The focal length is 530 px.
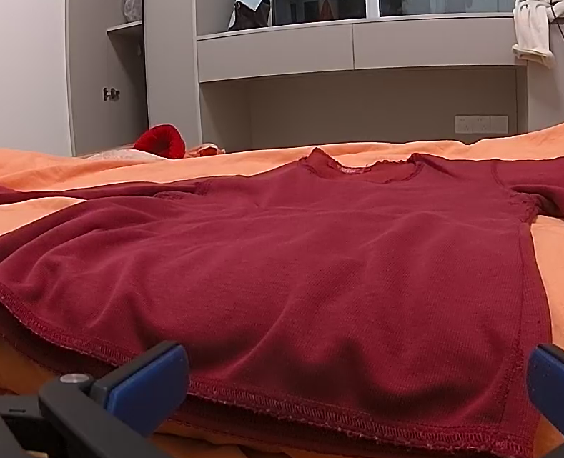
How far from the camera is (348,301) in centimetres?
25.3

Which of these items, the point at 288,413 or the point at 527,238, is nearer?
the point at 288,413

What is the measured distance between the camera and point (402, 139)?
251.5 cm

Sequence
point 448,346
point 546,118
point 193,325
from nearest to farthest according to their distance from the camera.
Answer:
point 448,346 → point 193,325 → point 546,118

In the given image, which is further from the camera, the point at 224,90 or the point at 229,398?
the point at 224,90

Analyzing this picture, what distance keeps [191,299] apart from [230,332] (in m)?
0.033

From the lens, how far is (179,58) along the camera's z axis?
89.10 inches

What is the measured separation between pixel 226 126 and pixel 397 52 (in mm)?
913

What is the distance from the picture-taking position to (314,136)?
2653 millimetres

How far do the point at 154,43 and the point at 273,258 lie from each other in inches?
88.40

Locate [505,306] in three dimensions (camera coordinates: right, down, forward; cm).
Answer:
(10.4, 3.7, 23.1)

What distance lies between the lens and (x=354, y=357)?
0.754ft

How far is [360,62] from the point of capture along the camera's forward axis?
2005 millimetres

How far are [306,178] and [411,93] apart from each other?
2003mm

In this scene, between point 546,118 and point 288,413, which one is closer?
point 288,413

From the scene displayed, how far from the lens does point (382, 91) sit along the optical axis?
248.5 cm

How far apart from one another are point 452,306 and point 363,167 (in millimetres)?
457

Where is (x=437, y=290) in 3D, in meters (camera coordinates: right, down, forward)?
(0.075, 0.030, 0.250)

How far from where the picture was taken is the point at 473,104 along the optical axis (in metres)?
2.358

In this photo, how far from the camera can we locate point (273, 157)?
0.856 m

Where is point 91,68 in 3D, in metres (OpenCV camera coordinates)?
(-0.929, -0.755, 2.351)

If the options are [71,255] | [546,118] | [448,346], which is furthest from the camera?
[546,118]

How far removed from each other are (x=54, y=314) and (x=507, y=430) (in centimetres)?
24.6
